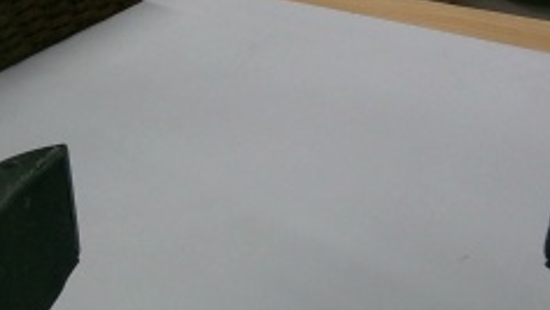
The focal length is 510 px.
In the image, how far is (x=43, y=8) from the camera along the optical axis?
46.9cm

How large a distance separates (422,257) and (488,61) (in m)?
0.200

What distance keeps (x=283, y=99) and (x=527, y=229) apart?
188 millimetres

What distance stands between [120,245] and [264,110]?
0.144 metres

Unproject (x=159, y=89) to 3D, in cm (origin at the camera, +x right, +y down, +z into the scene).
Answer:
(-9.4, -5.3, 40.9)

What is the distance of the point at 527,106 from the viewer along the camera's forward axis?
344 mm

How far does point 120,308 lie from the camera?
25.6 centimetres

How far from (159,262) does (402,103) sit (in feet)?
0.653

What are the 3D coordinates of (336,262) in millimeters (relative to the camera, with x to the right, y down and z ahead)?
(32, 55, 264)

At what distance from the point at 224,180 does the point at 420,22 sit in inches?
11.00

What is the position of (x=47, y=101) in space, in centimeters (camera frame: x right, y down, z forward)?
(-18.9, -4.5, 41.4)

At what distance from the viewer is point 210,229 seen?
0.952 feet

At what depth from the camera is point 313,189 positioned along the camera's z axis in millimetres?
306

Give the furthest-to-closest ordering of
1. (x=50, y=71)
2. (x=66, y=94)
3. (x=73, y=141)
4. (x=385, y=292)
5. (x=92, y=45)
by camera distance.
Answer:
1. (x=92, y=45)
2. (x=50, y=71)
3. (x=66, y=94)
4. (x=73, y=141)
5. (x=385, y=292)

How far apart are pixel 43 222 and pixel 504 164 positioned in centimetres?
28.4

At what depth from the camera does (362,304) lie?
24.4 cm

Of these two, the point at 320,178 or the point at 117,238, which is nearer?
the point at 117,238

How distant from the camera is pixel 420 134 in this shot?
0.334 metres

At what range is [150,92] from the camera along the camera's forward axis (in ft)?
1.340

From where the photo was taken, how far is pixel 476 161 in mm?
309

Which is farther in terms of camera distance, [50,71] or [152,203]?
[50,71]

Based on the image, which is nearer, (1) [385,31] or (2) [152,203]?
(2) [152,203]

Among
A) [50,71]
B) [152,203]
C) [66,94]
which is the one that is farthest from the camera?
[50,71]
